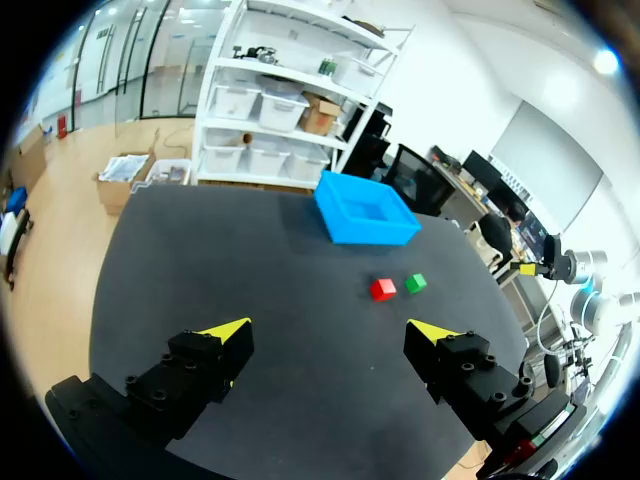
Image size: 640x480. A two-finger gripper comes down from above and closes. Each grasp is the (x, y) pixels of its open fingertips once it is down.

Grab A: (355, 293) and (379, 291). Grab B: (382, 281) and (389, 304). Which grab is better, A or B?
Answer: B

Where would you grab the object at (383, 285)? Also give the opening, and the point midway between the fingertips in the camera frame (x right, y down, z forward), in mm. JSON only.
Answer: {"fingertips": [[368, 282], [390, 304]], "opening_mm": 58, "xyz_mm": [93, 89, 373]}

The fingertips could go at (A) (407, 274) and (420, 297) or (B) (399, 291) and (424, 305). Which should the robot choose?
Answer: A

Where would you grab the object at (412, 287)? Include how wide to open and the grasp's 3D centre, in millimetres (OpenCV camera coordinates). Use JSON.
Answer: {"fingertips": [[400, 278], [424, 292]], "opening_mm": 72, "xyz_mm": [184, 89, 428]}

